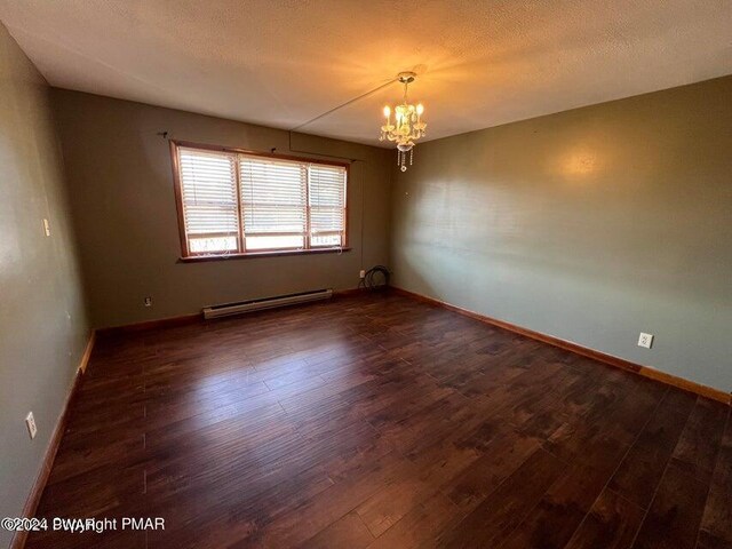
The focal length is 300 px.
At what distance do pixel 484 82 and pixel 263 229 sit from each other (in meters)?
2.96

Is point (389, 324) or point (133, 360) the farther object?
point (389, 324)

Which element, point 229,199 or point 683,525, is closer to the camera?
point 683,525

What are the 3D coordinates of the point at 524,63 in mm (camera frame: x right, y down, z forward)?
(1075, -1432, 2035)

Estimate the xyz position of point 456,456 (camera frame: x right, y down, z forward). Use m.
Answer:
(0.52, 1.05, 1.73)

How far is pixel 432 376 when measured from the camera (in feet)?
8.38

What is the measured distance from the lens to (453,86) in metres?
2.42

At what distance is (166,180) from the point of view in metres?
3.23

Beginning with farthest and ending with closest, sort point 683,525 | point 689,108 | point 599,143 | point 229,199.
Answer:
point 229,199, point 599,143, point 689,108, point 683,525

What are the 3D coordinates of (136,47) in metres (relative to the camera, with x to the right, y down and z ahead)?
(-1.47, -1.46, 1.93)

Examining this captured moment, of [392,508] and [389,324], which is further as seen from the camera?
[389,324]

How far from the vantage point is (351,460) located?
1.69 m

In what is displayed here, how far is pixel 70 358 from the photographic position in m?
2.21

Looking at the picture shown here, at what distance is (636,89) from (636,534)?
304 centimetres

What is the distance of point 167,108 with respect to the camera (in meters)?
3.12

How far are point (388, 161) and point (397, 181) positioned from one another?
14.1 inches

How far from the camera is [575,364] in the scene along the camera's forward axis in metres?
2.85

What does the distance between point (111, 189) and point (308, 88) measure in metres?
2.21

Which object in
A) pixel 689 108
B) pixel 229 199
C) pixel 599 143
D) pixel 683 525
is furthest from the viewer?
pixel 229 199

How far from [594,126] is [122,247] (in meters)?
4.79

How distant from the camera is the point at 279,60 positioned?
2053mm

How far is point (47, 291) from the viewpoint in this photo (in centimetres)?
194

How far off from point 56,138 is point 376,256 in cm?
398
